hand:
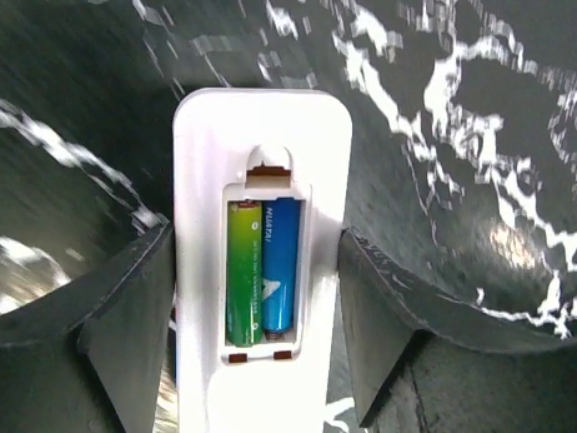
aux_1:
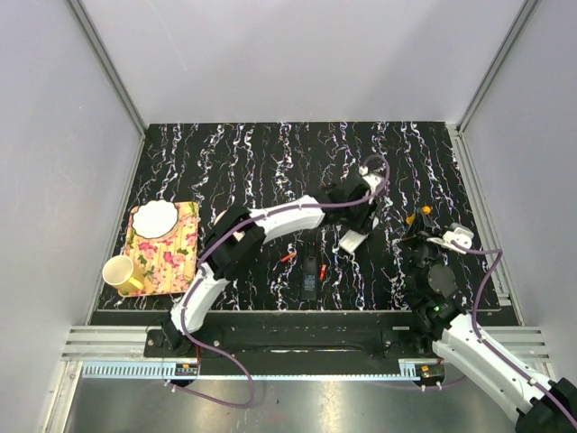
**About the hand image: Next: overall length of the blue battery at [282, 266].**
4.3 centimetres

